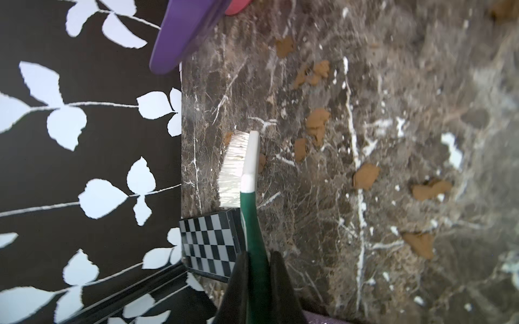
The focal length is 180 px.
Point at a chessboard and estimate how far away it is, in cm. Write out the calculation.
Location: (213, 239)
Opposite edges: (210, 215), (217, 279)
Size in pixels = √((217 − 210)² + (279 − 215)²) = 64 px
Real size ≈ 14.2 cm
Distance from the camera = focal length × real size / size in pixels = 180 × 14.2 / 64 = 39.9 cm
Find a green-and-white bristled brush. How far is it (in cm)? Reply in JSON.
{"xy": [238, 172], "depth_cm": 13.5}
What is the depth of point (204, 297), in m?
0.58
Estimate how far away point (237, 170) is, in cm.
13.6
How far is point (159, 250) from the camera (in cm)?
61.1
